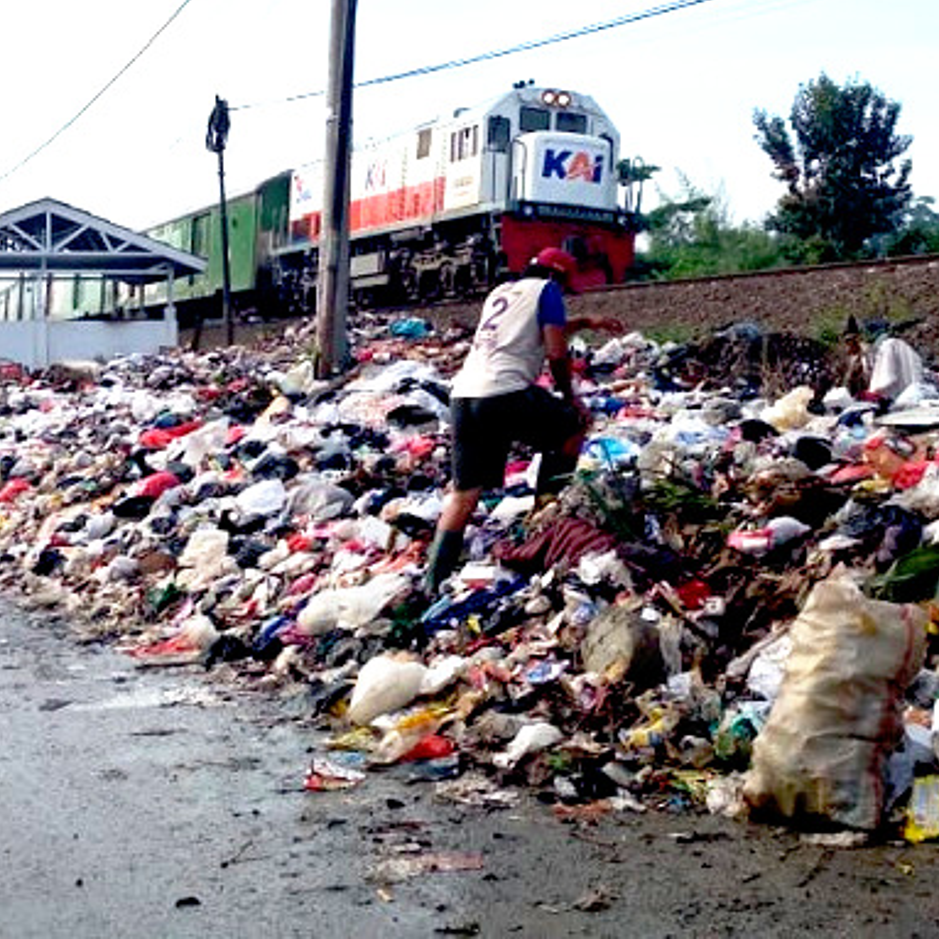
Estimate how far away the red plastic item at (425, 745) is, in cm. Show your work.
Edge pixels: (400, 758), (457, 749)
True size ≈ 18.6 cm
Size in the image = √((457 − 400)² + (758 − 749)²) = 58 px
Focal length ≈ 1690 px
Depth = focal length × true size ÷ size in the image = 1690 × 18.6 ÷ 58 = 542.0 cm
